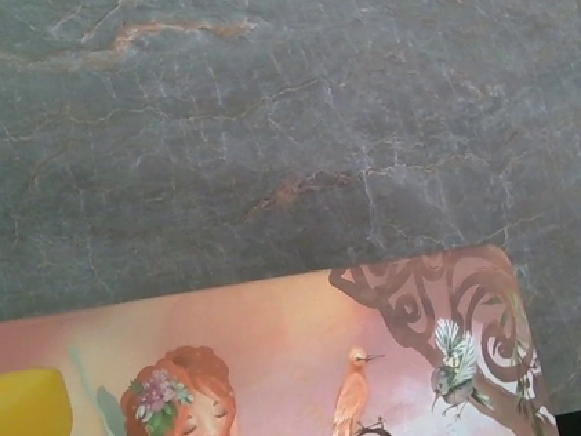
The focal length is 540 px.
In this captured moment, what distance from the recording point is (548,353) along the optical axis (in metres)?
0.393

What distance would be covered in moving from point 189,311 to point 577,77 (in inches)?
21.11

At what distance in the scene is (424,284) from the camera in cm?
22.2

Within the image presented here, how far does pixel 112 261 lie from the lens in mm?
242

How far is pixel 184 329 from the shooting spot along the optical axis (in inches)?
6.40

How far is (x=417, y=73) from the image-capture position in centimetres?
39.5

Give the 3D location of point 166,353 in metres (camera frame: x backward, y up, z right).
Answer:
(-0.158, -0.038, -0.035)

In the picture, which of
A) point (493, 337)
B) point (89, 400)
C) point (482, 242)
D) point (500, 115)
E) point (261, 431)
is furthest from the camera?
point (500, 115)

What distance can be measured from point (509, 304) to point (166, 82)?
0.201m

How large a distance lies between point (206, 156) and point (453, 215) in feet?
0.609

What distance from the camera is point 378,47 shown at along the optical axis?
1.242 ft

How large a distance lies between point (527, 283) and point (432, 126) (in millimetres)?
140

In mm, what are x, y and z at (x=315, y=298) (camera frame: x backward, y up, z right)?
(-191, -28, 9)

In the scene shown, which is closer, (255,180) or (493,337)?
(493,337)

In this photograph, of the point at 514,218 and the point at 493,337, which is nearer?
the point at 493,337

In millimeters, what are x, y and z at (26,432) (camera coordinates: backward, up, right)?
(-87, -33, -40)

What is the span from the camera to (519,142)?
448mm

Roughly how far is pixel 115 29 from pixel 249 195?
10.6 cm

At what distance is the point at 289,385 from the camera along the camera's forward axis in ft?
0.580

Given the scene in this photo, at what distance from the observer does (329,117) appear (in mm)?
334

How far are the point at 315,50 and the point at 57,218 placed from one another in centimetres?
19.0

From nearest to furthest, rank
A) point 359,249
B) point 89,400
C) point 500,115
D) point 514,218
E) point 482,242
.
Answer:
point 89,400
point 359,249
point 482,242
point 514,218
point 500,115

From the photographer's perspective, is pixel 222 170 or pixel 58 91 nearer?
pixel 58 91
